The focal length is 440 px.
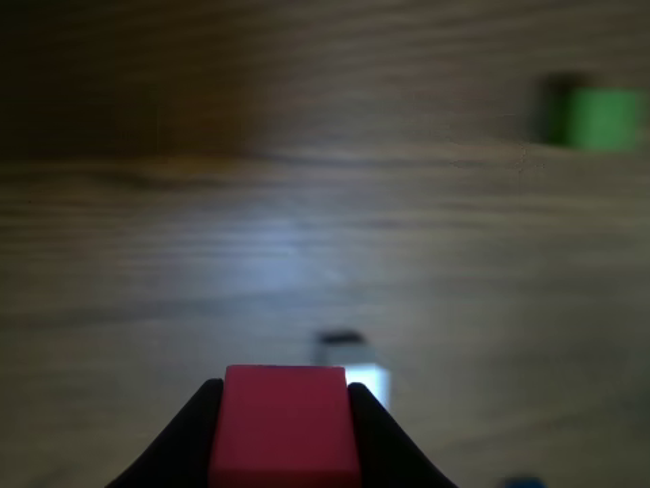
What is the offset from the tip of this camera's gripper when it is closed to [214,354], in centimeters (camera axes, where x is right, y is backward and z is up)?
(-4.8, -12.8, -2.2)

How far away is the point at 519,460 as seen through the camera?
28.3cm

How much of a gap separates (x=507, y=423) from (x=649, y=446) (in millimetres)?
104

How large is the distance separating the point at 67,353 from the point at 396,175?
0.612ft

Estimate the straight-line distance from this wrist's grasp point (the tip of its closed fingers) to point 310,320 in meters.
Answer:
0.135

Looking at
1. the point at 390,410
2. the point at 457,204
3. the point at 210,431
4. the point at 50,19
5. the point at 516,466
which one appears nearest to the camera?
the point at 210,431

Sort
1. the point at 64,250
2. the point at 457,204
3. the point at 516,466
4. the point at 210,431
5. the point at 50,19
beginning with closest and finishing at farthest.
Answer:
the point at 210,431 < the point at 50,19 < the point at 64,250 < the point at 457,204 < the point at 516,466

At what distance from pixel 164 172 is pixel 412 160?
0.119 m

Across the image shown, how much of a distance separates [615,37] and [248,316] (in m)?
0.226

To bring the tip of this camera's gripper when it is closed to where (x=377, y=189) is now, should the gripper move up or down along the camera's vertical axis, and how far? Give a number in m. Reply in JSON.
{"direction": "up", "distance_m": 0.063}

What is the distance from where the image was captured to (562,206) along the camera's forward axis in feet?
0.801

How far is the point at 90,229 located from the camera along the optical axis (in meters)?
0.195

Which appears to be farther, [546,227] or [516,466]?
[516,466]

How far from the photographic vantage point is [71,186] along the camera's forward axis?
0.189m

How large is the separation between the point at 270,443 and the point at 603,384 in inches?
10.86

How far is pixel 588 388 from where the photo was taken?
0.279 meters

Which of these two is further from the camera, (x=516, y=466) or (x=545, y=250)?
(x=516, y=466)

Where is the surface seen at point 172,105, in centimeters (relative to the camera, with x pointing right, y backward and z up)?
(-6.8, -19.0, 6.2)

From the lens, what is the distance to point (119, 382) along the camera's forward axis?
216mm

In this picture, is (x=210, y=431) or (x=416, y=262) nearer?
(x=210, y=431)

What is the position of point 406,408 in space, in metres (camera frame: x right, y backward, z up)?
(0.046, -0.257, -0.094)

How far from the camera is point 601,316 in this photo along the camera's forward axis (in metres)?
0.267

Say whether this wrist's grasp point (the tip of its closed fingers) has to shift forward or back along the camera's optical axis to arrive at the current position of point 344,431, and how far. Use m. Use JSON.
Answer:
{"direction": "back", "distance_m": 0.018}

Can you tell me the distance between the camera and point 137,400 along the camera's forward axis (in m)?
0.221

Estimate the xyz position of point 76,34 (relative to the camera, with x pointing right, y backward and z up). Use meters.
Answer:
(-0.104, -0.174, 0.088)

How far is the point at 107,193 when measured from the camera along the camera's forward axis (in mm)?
193

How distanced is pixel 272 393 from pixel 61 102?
0.168 metres
